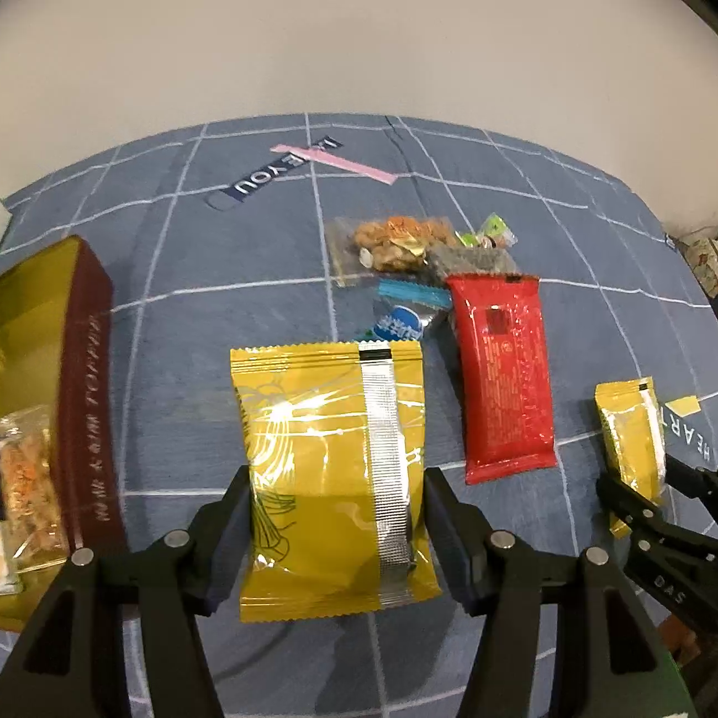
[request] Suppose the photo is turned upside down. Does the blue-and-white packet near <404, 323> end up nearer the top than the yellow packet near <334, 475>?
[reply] no
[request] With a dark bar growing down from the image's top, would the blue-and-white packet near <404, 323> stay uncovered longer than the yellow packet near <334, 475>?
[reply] no
